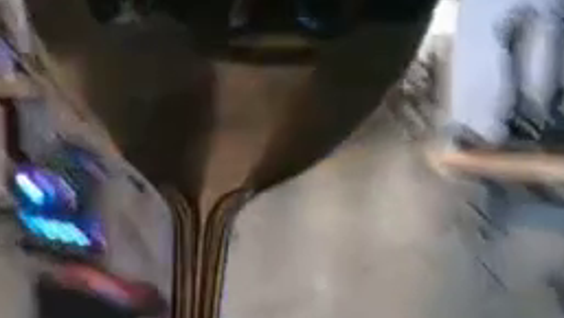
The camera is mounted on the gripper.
Q1. Work out how far point (73, 213) is from the camera's viewpoint. [centimeters]
A1. 360

Q2. Point (312, 292) — depth in centimeters?
A2. 328

Q3. Does point (88, 303) appear deeper in the image than point (288, 262)?
A3. No.

Q4. Point (268, 226) vs point (82, 286): is the first one farther from the camera?
A4. Yes.

Q5. what depth is point (97, 209) at
[centimeters]
A5. 368

Q6. Q: distance between point (268, 226) and point (288, 262) in centimeters?
A6. 71

